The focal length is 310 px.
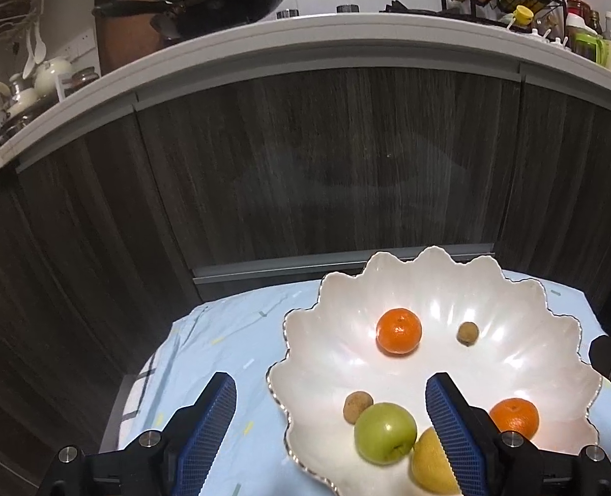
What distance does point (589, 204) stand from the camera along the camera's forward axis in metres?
0.43

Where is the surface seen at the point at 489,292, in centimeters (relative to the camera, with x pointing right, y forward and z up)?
(19.3, 28.7, -4.2)

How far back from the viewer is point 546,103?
0.35 meters

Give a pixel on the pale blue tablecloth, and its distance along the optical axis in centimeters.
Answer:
[243,437], 23.4 centimeters

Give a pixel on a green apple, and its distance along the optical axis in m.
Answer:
(385,432), 0.183 m

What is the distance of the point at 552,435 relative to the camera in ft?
0.52

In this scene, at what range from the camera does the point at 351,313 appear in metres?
0.30

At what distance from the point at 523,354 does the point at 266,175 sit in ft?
1.34

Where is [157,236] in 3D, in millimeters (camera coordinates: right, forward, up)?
(-265, 518, 29)

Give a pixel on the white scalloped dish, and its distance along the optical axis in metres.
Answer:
(436, 275), 0.313 metres

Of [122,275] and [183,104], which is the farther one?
[122,275]

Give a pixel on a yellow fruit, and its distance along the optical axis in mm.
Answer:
(429, 463), 157 mm

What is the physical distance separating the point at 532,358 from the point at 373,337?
0.551 ft

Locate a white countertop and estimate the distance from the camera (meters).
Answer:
[334, 31], 0.323 meters

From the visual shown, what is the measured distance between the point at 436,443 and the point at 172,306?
1.907ft

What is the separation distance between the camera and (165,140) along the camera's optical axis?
1.397 ft

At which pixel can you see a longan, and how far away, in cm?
(357, 405), 22.2 cm

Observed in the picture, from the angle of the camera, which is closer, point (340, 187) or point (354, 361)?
point (354, 361)

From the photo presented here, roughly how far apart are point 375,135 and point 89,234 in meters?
0.54

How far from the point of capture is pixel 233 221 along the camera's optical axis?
504 millimetres

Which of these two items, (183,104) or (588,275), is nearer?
(183,104)

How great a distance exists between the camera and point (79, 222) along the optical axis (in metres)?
0.50

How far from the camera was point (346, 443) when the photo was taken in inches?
8.29
